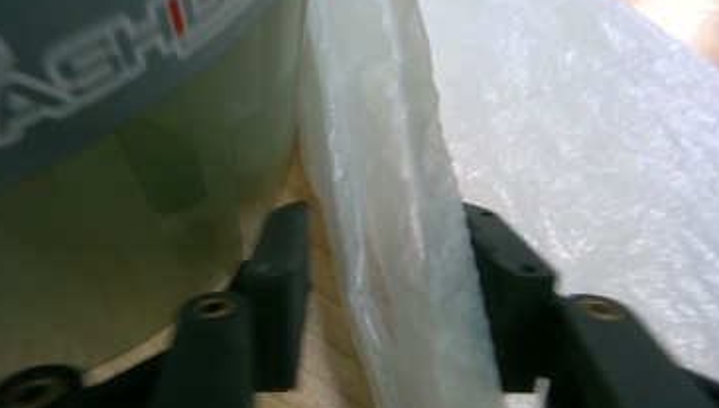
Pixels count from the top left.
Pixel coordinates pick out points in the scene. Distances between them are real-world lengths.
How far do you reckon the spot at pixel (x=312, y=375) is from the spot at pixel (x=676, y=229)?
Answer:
12.2 cm.
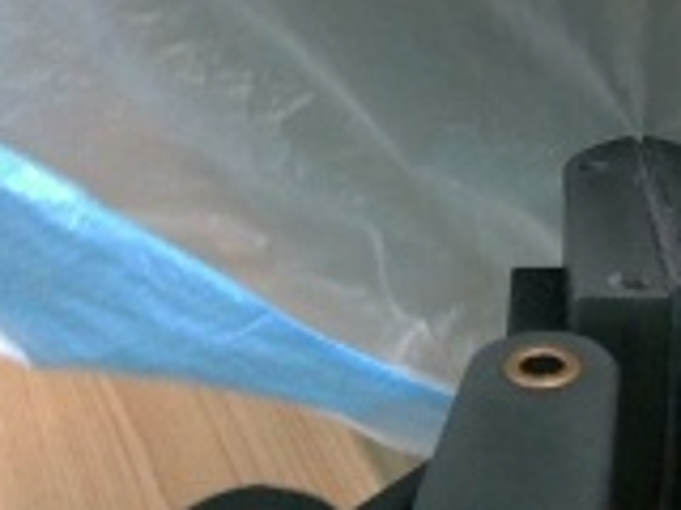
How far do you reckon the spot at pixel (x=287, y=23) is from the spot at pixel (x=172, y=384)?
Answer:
21.4 cm.
